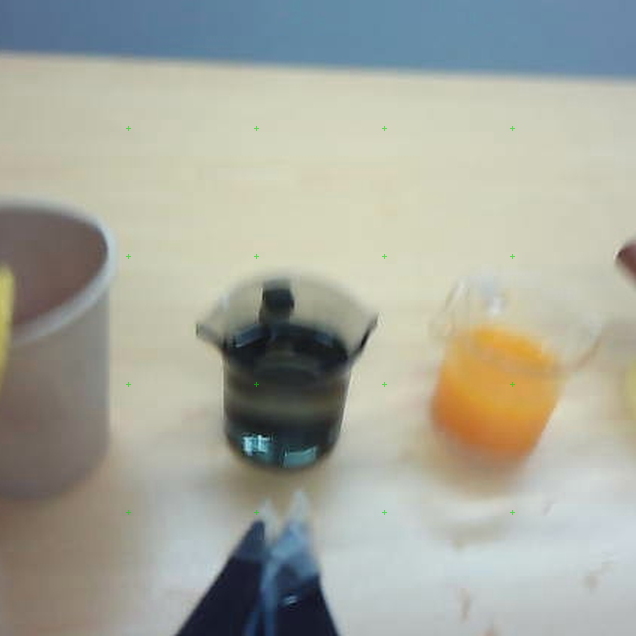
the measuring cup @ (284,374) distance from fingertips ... 15 centimeters
